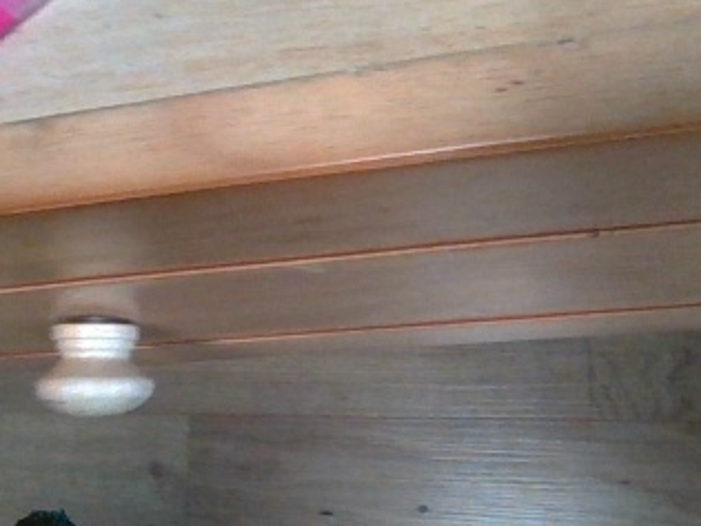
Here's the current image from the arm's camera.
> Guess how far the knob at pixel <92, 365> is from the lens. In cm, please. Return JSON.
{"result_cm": 19}
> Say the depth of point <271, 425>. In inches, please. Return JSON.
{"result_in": 21}
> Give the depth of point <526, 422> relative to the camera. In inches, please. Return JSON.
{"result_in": 19}
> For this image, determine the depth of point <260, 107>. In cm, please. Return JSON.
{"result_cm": 12}
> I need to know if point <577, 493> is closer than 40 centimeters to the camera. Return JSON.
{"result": false}
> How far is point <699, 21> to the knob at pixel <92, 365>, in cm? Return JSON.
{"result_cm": 14}
